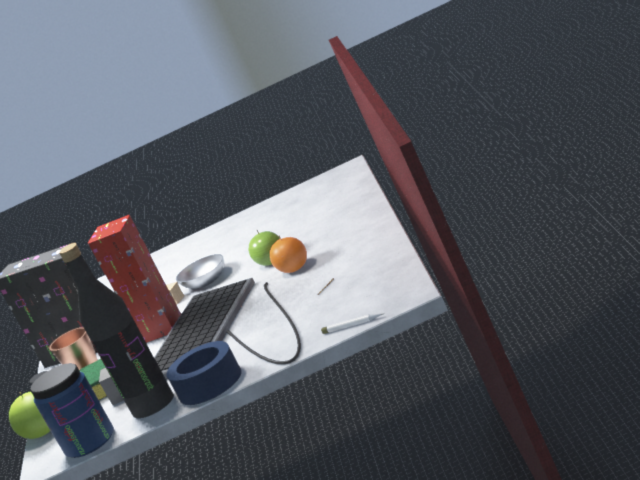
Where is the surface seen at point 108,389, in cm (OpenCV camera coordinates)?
(-35.4, 25.0, 247.9)

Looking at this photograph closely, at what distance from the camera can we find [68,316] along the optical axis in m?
2.726

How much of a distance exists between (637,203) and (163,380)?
1.960 metres

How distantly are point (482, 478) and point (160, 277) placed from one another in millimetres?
851

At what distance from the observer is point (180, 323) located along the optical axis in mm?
2651

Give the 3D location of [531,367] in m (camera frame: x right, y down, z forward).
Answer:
(0.488, 0.294, 3.416)

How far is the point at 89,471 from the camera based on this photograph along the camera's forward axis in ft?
7.681

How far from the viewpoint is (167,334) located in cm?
267.3

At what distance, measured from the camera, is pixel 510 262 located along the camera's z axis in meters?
3.991

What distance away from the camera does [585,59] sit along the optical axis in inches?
207.91

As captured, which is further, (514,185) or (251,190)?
(251,190)

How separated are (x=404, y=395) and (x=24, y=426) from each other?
1304 millimetres

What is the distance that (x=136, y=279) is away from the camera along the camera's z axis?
8.643ft

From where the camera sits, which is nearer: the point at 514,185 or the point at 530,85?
the point at 514,185

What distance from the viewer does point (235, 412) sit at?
3888 mm

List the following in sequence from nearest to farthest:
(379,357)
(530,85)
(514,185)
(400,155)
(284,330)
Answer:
1. (400,155)
2. (284,330)
3. (379,357)
4. (514,185)
5. (530,85)

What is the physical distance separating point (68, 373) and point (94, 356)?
321mm
